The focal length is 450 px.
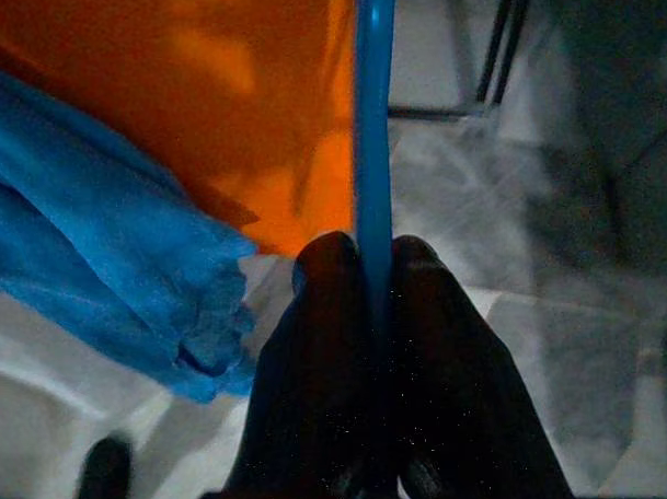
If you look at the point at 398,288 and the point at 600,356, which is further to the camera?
the point at 600,356

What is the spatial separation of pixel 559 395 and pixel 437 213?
0.331 metres

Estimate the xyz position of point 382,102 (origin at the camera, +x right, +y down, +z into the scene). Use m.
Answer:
(0.010, -0.028, 0.084)

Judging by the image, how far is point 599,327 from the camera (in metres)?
0.662

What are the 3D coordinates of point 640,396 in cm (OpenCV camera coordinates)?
(43.6, 20.9, 62.4)

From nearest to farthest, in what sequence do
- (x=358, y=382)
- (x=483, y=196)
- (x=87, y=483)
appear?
(x=358, y=382), (x=87, y=483), (x=483, y=196)

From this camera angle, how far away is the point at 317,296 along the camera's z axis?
71 mm

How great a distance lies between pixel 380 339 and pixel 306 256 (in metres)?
0.020

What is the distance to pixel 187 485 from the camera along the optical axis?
62.0 cm

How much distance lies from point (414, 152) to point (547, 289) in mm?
324

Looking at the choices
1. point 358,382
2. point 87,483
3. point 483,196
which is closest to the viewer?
point 358,382

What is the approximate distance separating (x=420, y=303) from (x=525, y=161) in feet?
2.632

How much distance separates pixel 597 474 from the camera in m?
0.593

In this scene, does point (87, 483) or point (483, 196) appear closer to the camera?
point (87, 483)

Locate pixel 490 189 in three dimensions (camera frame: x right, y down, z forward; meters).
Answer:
(0.273, -0.104, 0.763)

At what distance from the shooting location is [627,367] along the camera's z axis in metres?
0.639

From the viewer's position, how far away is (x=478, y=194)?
762 mm

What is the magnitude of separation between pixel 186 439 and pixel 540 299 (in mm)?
572

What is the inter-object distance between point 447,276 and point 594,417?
686mm

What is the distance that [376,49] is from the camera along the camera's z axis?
8.1cm

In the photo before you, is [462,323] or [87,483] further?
[87,483]

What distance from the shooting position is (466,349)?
0.204 feet

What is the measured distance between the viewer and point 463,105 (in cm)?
79.9
